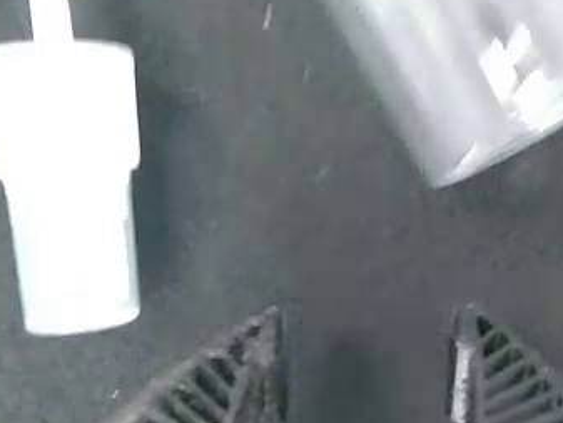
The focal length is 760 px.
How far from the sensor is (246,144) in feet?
0.43

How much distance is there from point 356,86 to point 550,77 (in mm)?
35

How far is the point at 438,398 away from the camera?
13.6 centimetres

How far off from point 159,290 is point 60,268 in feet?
0.07

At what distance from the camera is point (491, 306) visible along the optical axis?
13.6cm

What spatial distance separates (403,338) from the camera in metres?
0.14

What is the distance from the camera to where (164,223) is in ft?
0.43

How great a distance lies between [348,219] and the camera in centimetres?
13.4

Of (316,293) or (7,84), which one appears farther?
(316,293)

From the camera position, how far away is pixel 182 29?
131mm

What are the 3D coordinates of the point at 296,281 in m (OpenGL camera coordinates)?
(0.003, -0.012, -0.133)

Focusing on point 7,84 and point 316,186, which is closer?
point 7,84

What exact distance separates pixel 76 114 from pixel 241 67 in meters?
0.03

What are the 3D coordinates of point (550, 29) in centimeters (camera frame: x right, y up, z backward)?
(4.8, 3.3, -13.3)

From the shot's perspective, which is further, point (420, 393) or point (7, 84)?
point (420, 393)

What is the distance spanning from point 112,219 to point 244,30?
0.04 m

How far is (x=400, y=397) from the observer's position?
0.14 meters

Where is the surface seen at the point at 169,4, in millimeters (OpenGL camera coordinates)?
(-19, 35, -130)

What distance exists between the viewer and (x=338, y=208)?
0.13 meters

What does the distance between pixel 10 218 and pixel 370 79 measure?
6.3 centimetres

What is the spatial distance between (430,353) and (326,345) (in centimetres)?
1.9
